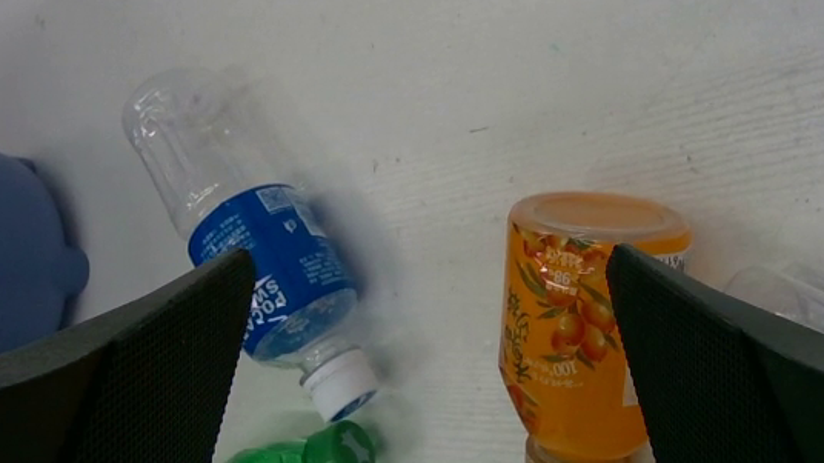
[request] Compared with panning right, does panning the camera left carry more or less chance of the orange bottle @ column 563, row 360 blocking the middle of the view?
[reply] Less
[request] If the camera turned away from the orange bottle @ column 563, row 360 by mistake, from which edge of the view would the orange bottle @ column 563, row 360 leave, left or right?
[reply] Right
